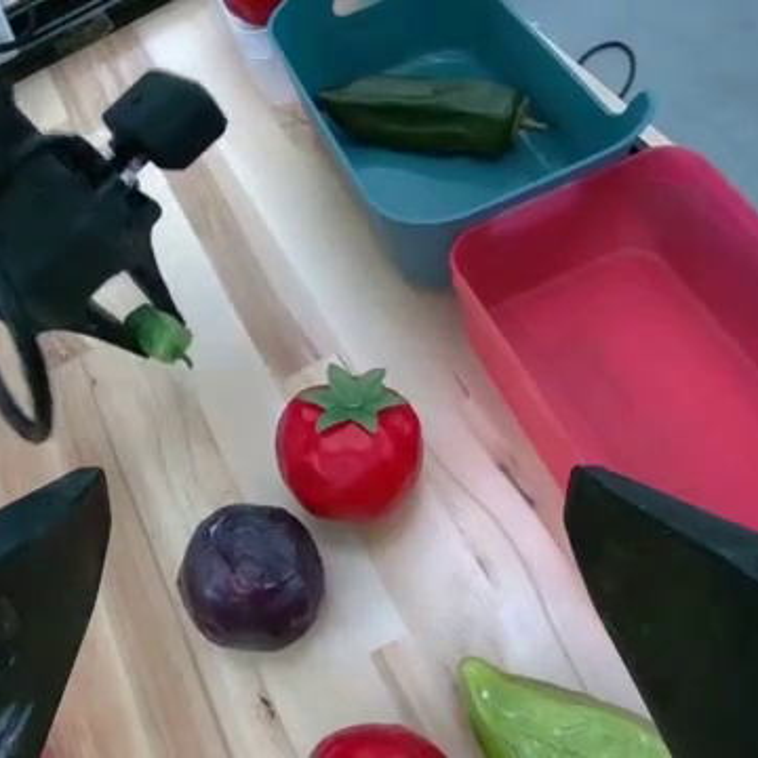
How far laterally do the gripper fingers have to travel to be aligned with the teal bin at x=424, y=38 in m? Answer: Right 0.086 metres
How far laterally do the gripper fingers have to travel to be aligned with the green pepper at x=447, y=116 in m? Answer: Right 0.090 metres
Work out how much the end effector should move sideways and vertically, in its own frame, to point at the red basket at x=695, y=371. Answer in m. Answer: Right 0.195 metres; down 0.057 metres
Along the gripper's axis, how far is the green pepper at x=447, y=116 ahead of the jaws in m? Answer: 0.344 metres
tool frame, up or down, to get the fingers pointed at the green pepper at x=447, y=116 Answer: Up
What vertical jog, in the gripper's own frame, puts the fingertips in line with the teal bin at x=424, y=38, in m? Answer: Up 0.111 metres
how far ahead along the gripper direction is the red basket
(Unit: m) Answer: 0.221 metres
